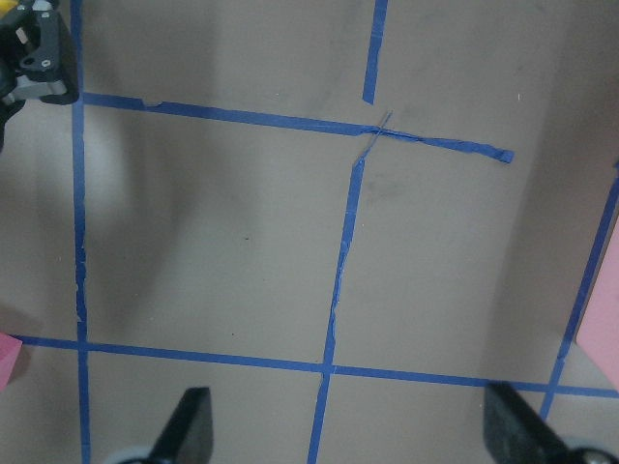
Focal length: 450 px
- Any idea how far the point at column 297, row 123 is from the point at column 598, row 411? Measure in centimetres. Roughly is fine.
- Somewhere around 44 centimetres.
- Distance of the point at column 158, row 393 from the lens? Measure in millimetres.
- Maybe 464 millimetres.
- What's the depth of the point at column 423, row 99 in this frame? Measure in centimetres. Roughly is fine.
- Looks like 38 centimetres.
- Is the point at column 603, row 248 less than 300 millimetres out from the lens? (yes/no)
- no
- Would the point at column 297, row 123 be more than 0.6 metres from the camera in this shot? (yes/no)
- no
